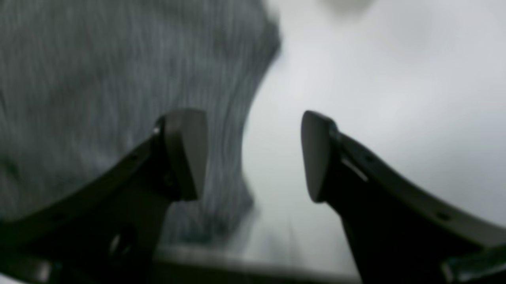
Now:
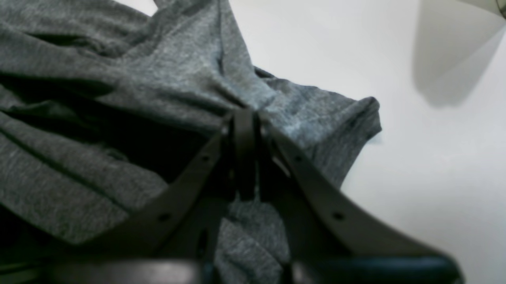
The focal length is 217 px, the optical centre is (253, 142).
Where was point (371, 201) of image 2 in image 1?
[282, 117]
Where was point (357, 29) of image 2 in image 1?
out of view
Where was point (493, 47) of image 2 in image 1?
out of view
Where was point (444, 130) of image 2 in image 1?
[349, 43]
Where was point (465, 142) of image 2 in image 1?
[370, 53]
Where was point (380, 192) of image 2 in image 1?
[291, 108]
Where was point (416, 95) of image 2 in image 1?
[321, 12]
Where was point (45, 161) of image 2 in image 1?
out of view
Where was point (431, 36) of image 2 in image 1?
out of view
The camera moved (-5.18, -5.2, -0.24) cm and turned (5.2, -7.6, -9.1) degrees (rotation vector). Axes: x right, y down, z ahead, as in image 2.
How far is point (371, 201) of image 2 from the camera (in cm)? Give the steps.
Same point in image 1: (282, 117)
Lens distortion: small
Corrected for the turn = (282, 117) rotated by (-5.2, 7.6, 9.1) degrees = (314, 144)
Disparity in x = 314 - 371 = -57 px
Pixels from centre = 314 - 253 = 61 px
Depth = (focal length * move right - pixels from centre * move ahead) / disparity = (217 * (-5.18) - 61 * (-0.24)) / (-57) = (-1124.06 - (-14.64)) / (-57) = -1109.42 / (-57) = 19.5 cm
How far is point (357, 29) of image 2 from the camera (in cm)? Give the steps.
Same point in image 1: out of view, so can't triangulate
Depth by eye ≈ 24.2 cm
